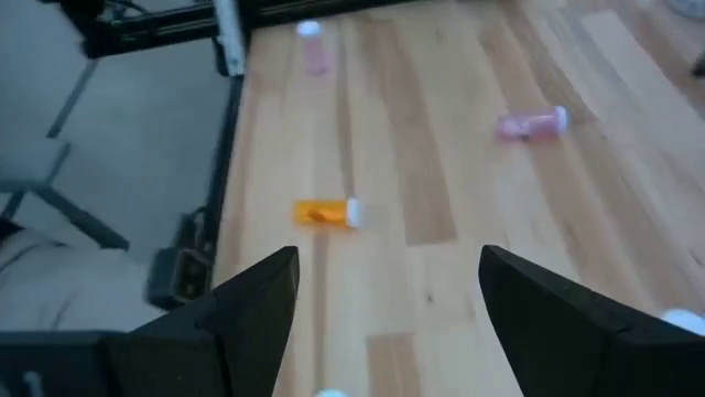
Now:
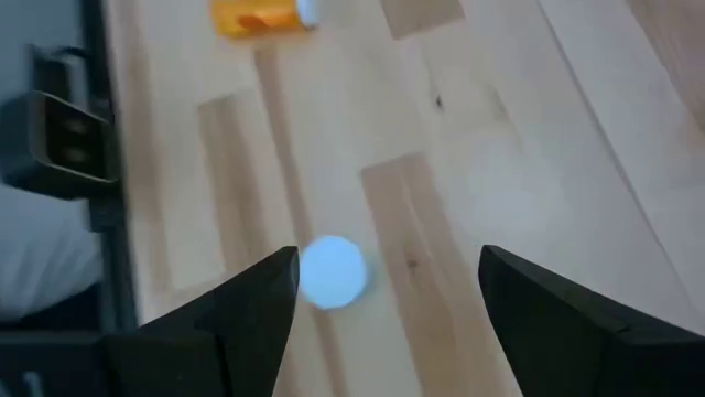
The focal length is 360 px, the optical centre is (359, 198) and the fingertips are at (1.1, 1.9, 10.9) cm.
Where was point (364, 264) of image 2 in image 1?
out of view
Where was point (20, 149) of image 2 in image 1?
[163, 283]
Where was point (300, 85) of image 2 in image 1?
[339, 266]
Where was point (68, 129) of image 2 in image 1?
[190, 272]
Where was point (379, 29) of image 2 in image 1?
[399, 238]
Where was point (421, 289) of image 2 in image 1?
out of view
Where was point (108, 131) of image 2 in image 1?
[209, 272]
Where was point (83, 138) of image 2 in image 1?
[195, 277]
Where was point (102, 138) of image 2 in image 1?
[205, 277]
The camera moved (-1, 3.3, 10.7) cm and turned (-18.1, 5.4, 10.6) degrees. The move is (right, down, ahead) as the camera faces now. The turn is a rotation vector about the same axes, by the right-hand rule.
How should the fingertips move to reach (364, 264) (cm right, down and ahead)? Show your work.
Same point in image 1: out of view, so can't triangulate
Estimated depth: about 13.6 cm
Right of the camera = (x - centre x) * depth / focal length = (364 - 359) * 13.6 / 360 = 0.2 cm
Down from the camera = (y - centre y) * depth / focal length = (264 - 198) * 13.6 / 360 = 2.5 cm
From the fingertips = (right, down, depth) - fingertips = (0.2, 2.5, 13.6) - (1.1, 1.9, 10.9) = (-0.9, 0.6, 2.7) cm
If I closed now, would that point be between the fingertips? no
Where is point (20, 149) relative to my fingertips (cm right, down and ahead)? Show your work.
Same point in image 1: (163, 283)
Lens distortion: small
Without the rotation = (163, 283) rotated by (18.1, -5.4, -10.6) degrees = (135, 208)
Disparity in x = 135 - 20 = 115 px
Pixels from centre = 135 - 359 = -224 px
Depth = (focal length * move right - pixels from centre * move ahead) / disparity = (360 * (-1) - (-224) * 10.7) / 115 = (-360 - (-2396.8)) / 115 = 2036.8 / 115 = 17.7 cm
Right of the camera: about -16.9 cm
Down from the camera: about -2.4 cm
From the fingertips = (right, down, depth) - fingertips = (-16.9, -2.4, 17.7) - (1.1, 1.9, 10.9) = (-18.0, -4.3, 6.8) cm
If I closed now, would that point be between the fingertips? no
